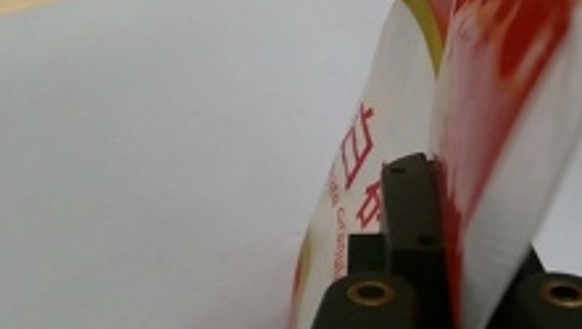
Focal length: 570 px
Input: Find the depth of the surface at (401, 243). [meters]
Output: 0.085 m.
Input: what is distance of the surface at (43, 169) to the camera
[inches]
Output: 9.8 in.
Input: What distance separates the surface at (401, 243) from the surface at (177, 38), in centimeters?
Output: 23.9 cm.
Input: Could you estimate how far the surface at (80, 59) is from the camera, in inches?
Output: 11.1 in.
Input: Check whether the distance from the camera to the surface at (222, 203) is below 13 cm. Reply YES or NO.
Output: NO.
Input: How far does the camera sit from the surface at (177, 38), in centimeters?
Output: 30.0 cm.
